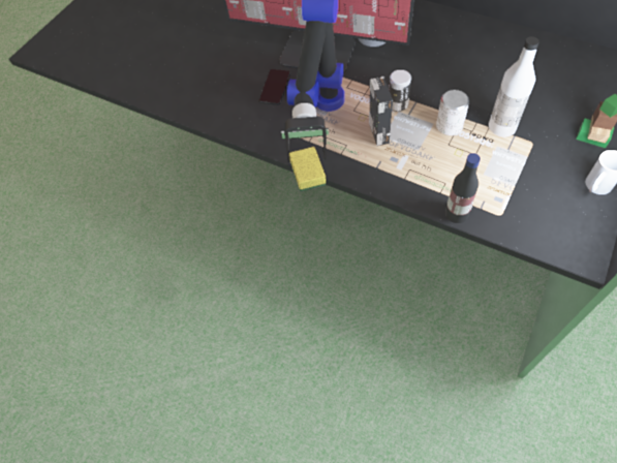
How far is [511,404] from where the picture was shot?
6.079ft

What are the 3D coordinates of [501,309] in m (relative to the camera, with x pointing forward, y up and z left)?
(2.029, -0.300, -0.745)

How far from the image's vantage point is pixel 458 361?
6.376ft

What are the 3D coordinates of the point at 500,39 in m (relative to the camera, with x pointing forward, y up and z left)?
(1.673, 0.613, -0.615)

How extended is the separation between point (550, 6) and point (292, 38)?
807 mm

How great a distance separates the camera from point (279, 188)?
7.860 ft

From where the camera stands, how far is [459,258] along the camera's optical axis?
215.0 cm

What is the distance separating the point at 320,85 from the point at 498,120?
50.2 centimetres

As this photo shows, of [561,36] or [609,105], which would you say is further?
[561,36]

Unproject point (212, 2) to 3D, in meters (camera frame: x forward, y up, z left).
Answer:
(1.876, 0.813, 0.340)

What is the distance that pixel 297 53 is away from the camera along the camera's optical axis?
1698 millimetres

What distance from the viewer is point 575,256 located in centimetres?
127.7

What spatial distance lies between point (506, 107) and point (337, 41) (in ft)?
2.009

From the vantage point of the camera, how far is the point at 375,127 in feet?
4.771

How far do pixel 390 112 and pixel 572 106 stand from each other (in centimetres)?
56.6

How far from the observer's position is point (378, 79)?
1.389 meters

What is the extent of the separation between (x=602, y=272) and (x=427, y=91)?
2.316ft

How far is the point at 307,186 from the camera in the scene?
1303mm

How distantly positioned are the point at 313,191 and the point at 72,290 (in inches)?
43.18
